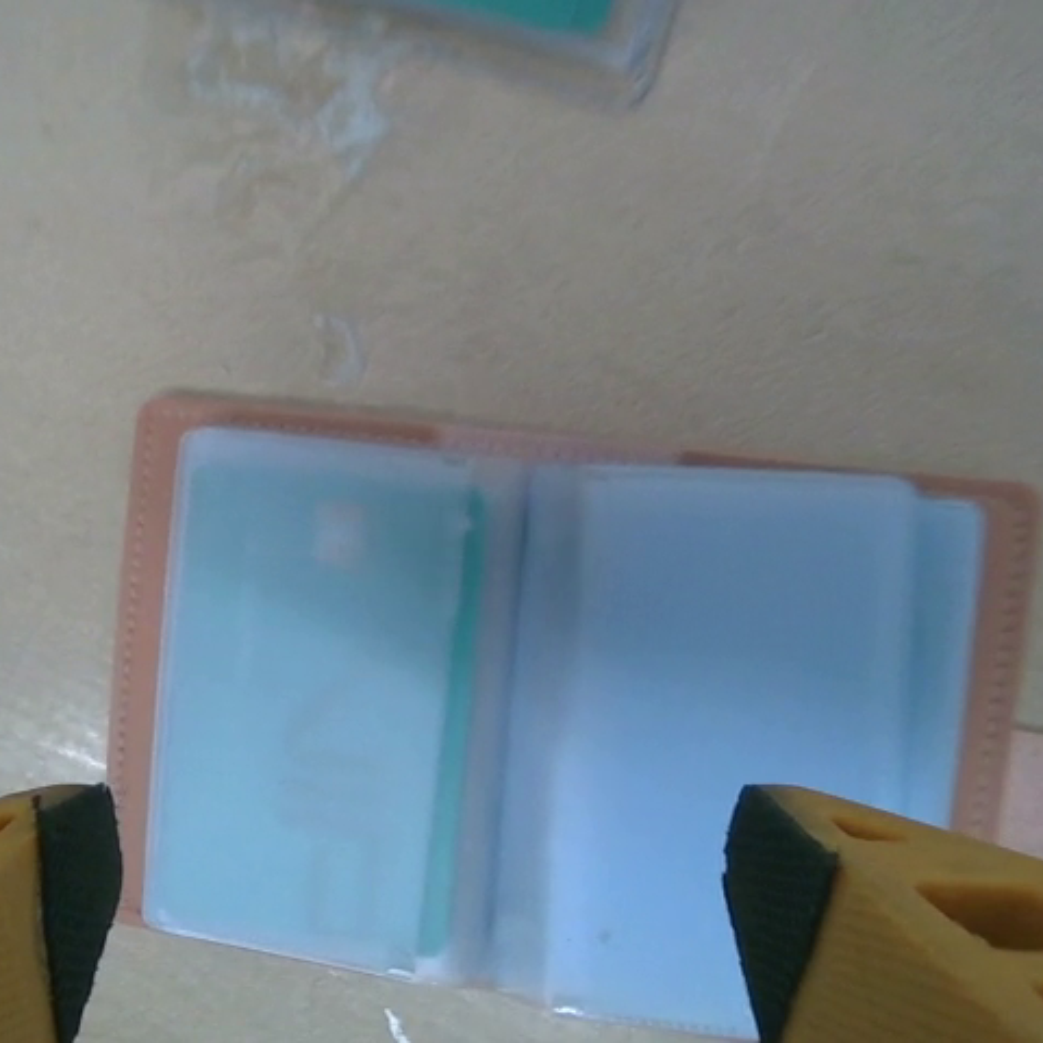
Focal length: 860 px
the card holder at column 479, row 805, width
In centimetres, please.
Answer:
Approx. 10.0 centimetres.
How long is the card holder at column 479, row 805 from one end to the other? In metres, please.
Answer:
Approx. 0.162 metres.
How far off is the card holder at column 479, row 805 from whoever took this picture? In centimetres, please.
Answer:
Approx. 15.2 centimetres.
